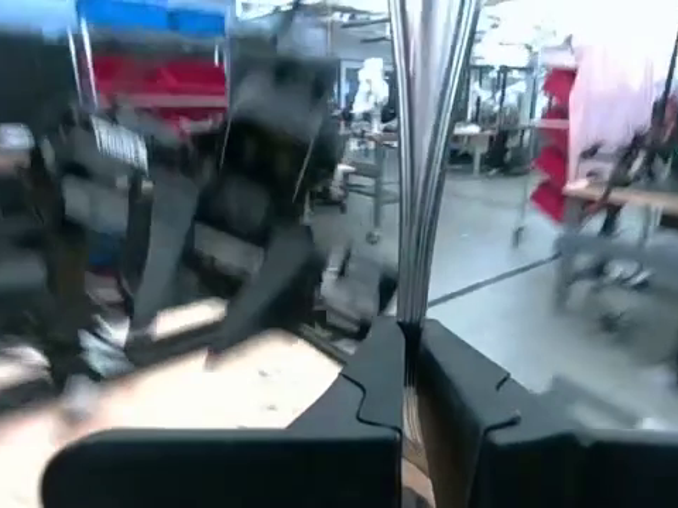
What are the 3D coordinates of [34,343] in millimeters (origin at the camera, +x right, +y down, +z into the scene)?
(-436, 129, 672)

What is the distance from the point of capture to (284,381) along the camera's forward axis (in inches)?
28.96

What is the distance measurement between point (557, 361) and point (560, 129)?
7.027 ft

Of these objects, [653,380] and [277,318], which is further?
[653,380]

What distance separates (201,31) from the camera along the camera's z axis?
11.247 feet

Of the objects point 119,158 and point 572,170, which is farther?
point 572,170

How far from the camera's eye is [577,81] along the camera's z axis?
3253mm

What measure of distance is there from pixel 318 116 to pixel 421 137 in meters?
0.160

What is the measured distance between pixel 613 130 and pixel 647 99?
15.97 inches

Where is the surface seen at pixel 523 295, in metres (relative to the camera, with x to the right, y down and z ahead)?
(1.259, 0.284, 3.046)

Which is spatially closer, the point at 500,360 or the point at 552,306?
the point at 500,360

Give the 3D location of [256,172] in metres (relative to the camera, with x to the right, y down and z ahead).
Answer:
(-0.045, -0.044, 0.252)

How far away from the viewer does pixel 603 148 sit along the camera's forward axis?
8.525 ft

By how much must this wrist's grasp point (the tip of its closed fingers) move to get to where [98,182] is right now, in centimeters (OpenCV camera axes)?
(-13.7, -5.5, 12.6)

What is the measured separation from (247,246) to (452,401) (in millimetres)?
191

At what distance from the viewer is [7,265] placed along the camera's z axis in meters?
2.644

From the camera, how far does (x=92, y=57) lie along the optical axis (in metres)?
3.151

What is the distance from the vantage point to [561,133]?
11.728 ft

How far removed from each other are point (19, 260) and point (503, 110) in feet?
16.430

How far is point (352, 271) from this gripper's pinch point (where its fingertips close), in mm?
146

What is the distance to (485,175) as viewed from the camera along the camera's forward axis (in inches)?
230.18

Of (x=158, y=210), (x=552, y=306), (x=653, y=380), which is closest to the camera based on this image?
(x=158, y=210)

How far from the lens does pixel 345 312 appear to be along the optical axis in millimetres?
257

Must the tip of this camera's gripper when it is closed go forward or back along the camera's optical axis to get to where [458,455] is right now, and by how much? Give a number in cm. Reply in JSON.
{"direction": "back", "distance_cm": 4.3}

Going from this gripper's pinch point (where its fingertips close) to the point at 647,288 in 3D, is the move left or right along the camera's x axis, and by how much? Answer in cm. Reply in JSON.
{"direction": "right", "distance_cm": 175.9}

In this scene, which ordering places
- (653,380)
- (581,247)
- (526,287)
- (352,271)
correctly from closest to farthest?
(352,271) < (653,380) < (581,247) < (526,287)

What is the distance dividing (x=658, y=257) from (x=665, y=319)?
2.030 ft
